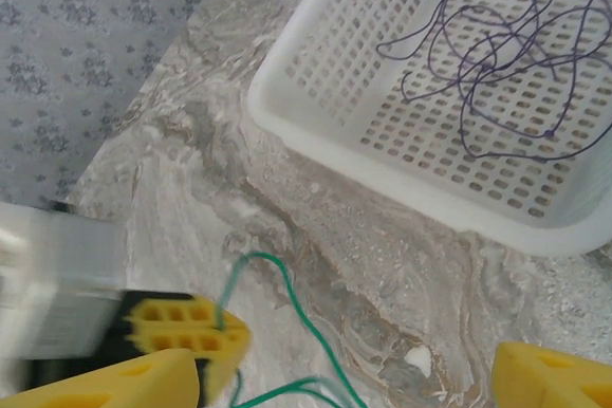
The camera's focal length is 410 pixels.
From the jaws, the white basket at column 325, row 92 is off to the left as seen in the photo.
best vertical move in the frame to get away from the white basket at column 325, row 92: down
